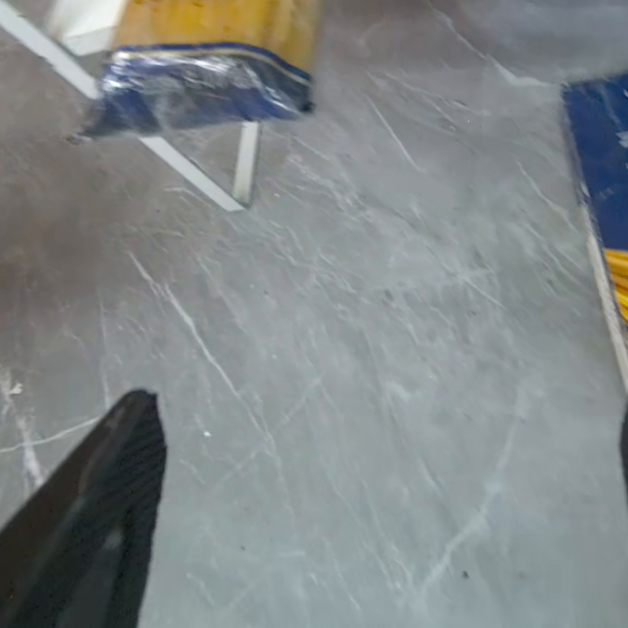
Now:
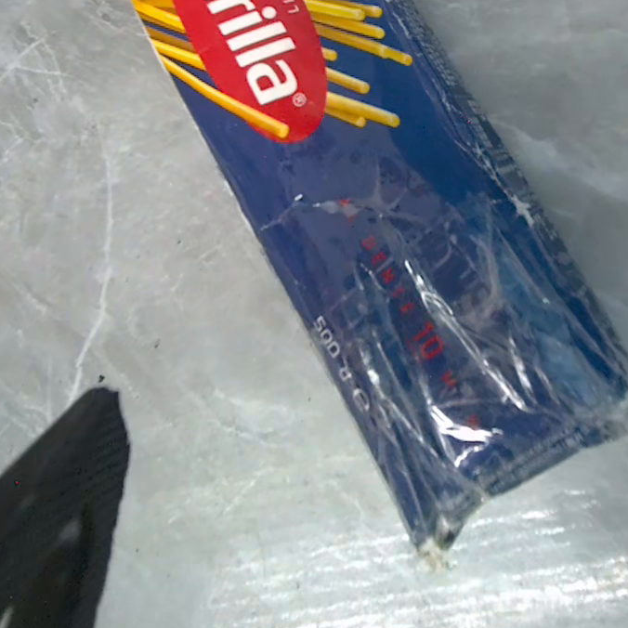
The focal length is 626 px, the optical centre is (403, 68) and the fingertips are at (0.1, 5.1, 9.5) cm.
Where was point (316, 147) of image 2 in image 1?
out of view
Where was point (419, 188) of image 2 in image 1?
out of view
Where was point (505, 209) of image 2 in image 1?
out of view
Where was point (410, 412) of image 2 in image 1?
out of view
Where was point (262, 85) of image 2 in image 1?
out of view
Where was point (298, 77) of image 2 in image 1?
out of view
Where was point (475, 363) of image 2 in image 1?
out of view
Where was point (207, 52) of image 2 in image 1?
out of view
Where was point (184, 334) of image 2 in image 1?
[549, 583]
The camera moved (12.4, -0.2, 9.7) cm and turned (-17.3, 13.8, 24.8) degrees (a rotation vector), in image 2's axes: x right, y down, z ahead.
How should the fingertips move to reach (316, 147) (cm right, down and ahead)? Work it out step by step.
Same point in image 1: out of view, so can't triangulate
Depth by eye ~ 15.9 cm
Right of the camera = (x - centre x) * depth / focal length = (316 - 403) * 15.9 / 626 = -2.2 cm
Down from the camera = (y - centre y) * depth / focal length = (147 - 68) * 15.9 / 626 = 2.0 cm
From the fingertips = (right, down, depth) - fingertips = (-2.2, 2.0, 15.9) - (0.1, 5.1, 9.5) = (-2.3, -3.1, 6.4) cm
If I closed now, would that point be between the fingertips? no
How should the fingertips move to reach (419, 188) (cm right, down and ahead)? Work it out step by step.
Same point in image 1: out of view, so can't triangulate
Depth by eye ~ 15.4 cm
Right of the camera ~ 0.4 cm
Down from the camera ~ 2.7 cm
From the fingertips = (right, down, depth) - fingertips = (0.4, 2.7, 15.4) - (0.1, 5.1, 9.5) = (0.3, -2.4, 5.9) cm
If I closed now, would that point be between the fingertips? no
